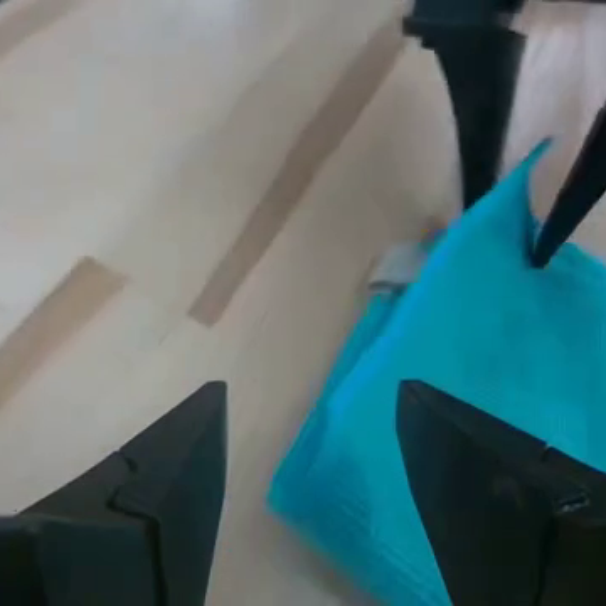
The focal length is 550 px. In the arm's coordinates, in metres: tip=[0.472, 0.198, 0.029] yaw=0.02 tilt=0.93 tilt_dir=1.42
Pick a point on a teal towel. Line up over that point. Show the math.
Teal towel: at (552, 344)
Spot straight below the gripper: (266, 457)
Offset right in the image ≈ 0.094 m
Offset up in the image ≈ 0.040 m
Image right, in the arm's axes = (cos(yaw), sin(yaw)) = (cos(0.02), sin(0.02)) = (1.000, 0.020)
Image up, in the arm's axes = (-sin(yaw), cos(yaw)) = (-0.020, 1.000)
Move = offset right × image right + offset up × image up = 0.094 × (1.000, 0.020) + 0.040 × (-0.020, 1.000) = (0.093, 0.042) m
Goal = tip + move = (0.472, 0.198) + (0.093, 0.042) = (0.565, 0.240) m
Length of the move = √(0.093² + 0.042²) = 0.102 m
Already lined up (within 0.02 m)? 0.102 ≥ 0.02, so no
